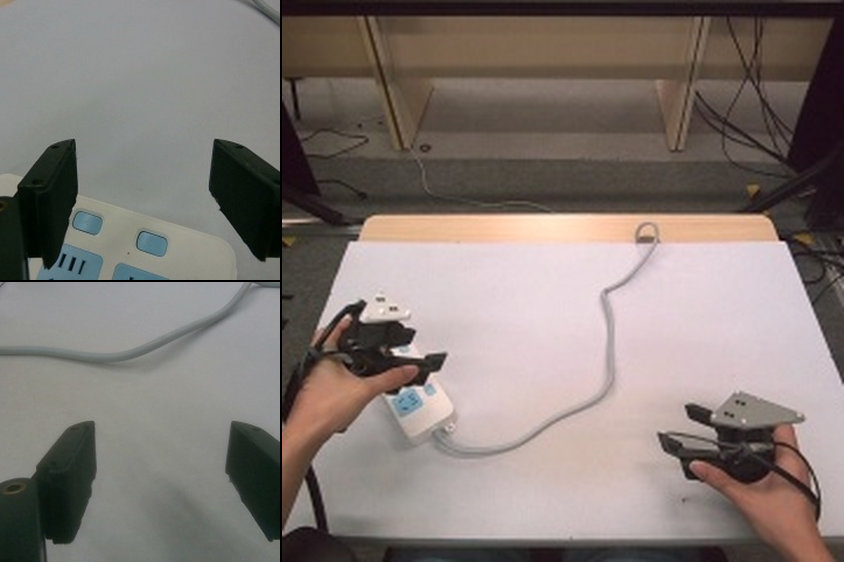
**Question:** Taking depth into account, what's the distance between the strip seen at (133, 239) and the spot at pixel (141, 139)? Round it. Say it as you would aloud.
**Answer:** nine centimetres

**Question:** The spot at pixel (192, 159) farther than the spot at pixel (143, 269) by? Round it. Say it as you would aloud.
**Answer:** seven centimetres

**Question:** From this vantage point, how far off is the strip seen at (133, 239)? Round it. Say it as you would aloud.
**Answer:** sixteen centimetres

**Question:** Does the camera see the spot at pixel (165, 47) from a shorter distance than the spot at pixel (169, 188)? Yes or no?
**Answer:** no

**Question:** is the spot at pixel (8, 223) more distant from the lens than the spot at pixel (141, 139)
Yes or no?
**Answer:** no

